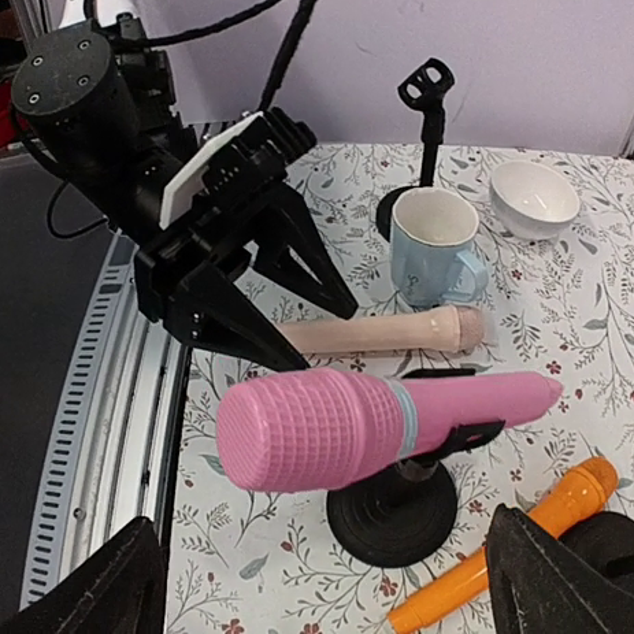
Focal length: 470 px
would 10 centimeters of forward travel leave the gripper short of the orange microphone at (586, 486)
Yep
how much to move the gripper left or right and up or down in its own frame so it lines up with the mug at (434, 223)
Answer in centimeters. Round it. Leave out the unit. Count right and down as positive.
12, 4
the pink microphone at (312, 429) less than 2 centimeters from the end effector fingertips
Nope
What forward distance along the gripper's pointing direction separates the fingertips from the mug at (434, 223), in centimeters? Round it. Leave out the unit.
39
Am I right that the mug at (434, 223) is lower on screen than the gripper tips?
Nope
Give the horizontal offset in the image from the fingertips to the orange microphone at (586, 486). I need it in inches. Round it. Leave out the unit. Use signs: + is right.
9
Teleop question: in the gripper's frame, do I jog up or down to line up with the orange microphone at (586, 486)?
down
